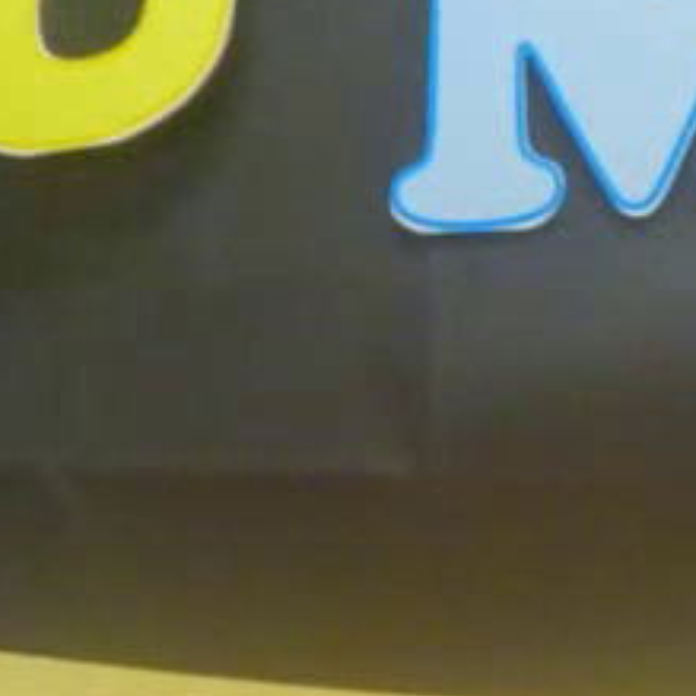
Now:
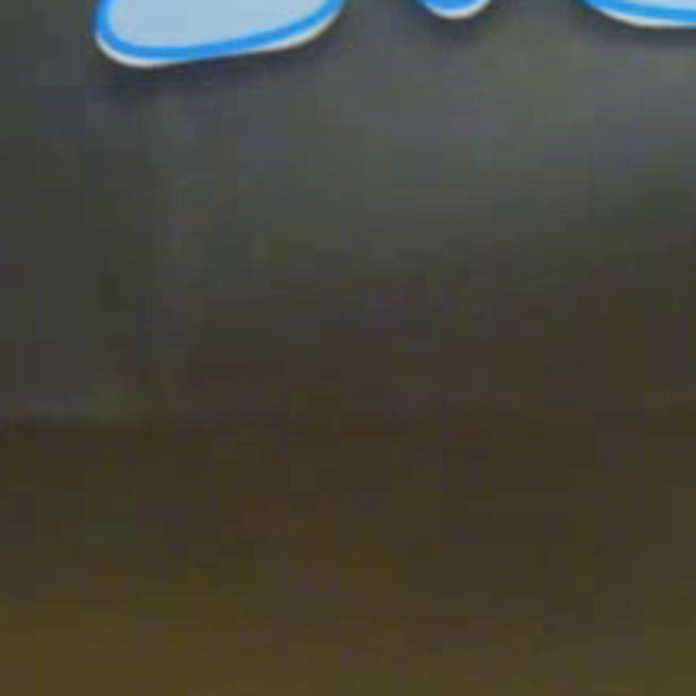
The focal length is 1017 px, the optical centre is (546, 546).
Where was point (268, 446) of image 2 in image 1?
[503, 494]
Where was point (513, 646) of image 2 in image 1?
[658, 633]
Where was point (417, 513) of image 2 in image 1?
[600, 541]
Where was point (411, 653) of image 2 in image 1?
[589, 635]
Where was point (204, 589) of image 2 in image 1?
[450, 588]
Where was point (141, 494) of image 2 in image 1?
[412, 522]
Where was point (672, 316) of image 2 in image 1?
out of view
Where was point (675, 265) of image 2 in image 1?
out of view
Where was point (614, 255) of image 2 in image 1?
out of view
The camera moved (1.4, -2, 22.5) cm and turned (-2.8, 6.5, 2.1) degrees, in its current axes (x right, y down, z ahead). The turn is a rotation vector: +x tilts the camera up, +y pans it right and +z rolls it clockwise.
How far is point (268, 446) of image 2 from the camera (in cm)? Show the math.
Match in image 1: (503, 494)
Lens distortion: too large to triangulate
Depth ≈ 41.4 cm
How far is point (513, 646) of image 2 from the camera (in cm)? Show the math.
Match in image 1: (658, 633)
Lens distortion: too large to triangulate
Depth ≈ 44.9 cm
